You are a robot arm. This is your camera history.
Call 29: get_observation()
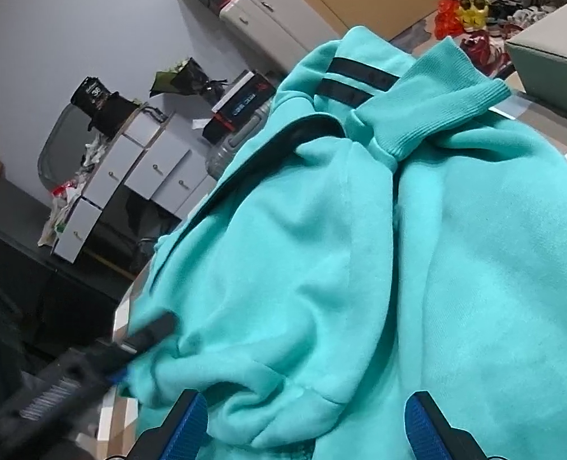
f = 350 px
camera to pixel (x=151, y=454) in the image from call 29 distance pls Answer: The depth is 2.8 inches.
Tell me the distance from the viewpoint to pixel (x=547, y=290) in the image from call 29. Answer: Its depth is about 3.7 inches.
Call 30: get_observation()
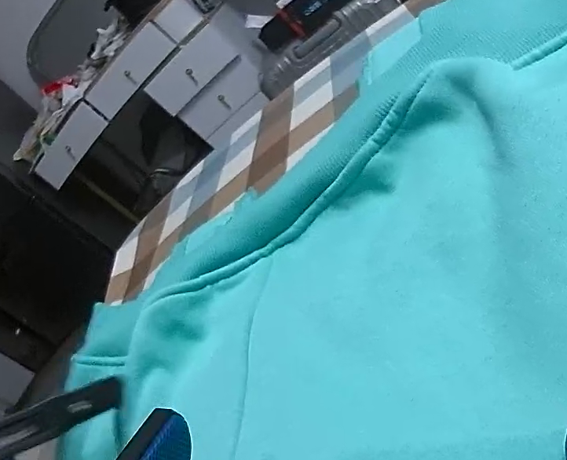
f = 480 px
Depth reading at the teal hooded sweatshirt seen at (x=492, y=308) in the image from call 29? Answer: Close to 4.2 inches.
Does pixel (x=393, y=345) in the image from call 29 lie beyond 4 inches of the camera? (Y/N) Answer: Y
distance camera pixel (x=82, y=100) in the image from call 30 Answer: It's 62.7 inches away.
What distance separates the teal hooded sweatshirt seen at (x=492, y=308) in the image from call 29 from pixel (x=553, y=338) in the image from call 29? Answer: I'd say 1.1 inches.
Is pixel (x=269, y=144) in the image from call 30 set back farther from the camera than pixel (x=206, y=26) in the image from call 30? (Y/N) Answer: N
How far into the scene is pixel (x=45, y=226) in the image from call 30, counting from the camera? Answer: Around 75.7 inches.
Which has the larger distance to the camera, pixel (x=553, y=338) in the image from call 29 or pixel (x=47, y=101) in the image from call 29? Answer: Pixel (x=47, y=101) in the image from call 29 lies farther out.
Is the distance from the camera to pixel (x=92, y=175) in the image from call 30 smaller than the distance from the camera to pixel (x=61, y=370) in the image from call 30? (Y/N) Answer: Y
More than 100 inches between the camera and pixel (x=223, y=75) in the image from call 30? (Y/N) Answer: N
